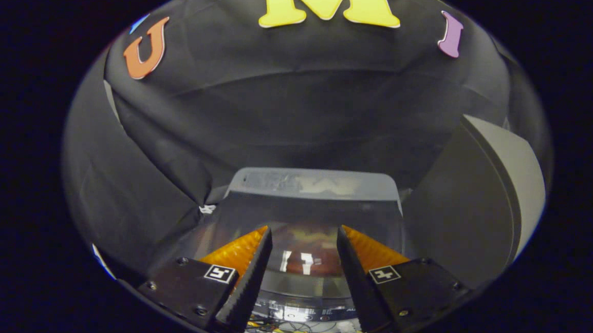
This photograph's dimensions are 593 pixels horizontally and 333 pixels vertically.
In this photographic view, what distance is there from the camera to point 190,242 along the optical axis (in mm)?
928

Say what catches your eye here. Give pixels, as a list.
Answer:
- big dark panel (468, 208)
- dark strip (303, 313)
- washing machine lid (303, 223)

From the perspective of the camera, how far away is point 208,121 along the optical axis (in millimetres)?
550

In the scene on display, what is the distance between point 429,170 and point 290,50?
37.00 inches

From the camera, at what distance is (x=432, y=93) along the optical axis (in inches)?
14.74

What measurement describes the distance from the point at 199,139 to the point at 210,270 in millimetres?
715

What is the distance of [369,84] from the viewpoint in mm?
403

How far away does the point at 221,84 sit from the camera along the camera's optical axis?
42.1cm

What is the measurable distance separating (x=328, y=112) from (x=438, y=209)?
87.0 cm

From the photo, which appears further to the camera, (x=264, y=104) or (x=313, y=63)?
(x=264, y=104)

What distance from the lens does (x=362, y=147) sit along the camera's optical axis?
64.4 cm

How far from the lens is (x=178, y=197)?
81.5 cm

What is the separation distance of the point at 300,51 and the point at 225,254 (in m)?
0.485

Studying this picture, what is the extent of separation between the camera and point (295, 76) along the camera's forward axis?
0.403 m

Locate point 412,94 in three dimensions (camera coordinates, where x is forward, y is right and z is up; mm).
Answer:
(402, 385, 282)

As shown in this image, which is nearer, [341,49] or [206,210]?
[341,49]

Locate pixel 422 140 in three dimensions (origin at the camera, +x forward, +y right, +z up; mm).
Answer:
(568, 552, 130)

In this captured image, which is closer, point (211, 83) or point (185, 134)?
point (211, 83)
